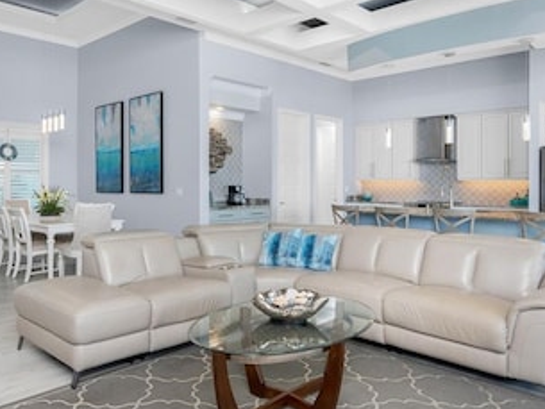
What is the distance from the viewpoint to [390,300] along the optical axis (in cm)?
360

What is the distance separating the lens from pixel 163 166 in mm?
6547

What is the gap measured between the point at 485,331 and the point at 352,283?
1002 millimetres

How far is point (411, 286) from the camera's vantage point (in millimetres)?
3848

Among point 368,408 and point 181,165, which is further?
point 181,165

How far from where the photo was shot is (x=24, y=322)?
3423mm

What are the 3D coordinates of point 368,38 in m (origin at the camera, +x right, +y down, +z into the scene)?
(1.20, -2.14, 6.44)

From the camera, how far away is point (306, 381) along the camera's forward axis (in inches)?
122

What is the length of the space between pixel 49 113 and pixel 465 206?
6551mm

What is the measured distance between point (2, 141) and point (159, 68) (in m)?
2.87

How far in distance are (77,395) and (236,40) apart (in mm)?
4884

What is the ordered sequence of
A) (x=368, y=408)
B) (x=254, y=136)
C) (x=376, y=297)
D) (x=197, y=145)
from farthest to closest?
(x=254, y=136) > (x=197, y=145) > (x=376, y=297) > (x=368, y=408)

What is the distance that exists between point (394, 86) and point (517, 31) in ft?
10.3

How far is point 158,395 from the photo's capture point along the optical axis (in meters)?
2.85

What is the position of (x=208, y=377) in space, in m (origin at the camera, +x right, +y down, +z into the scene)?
(-0.42, 1.08, 3.12)

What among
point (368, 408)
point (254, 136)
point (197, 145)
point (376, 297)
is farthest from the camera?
point (254, 136)

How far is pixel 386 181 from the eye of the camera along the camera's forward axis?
28.5 feet

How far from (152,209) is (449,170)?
4698mm

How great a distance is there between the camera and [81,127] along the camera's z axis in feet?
26.4

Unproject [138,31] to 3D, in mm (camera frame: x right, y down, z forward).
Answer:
(-1954, -2508, 6860)

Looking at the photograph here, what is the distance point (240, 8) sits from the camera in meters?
5.90

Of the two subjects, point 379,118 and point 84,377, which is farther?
point 379,118

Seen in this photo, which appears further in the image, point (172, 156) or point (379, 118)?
point (379, 118)
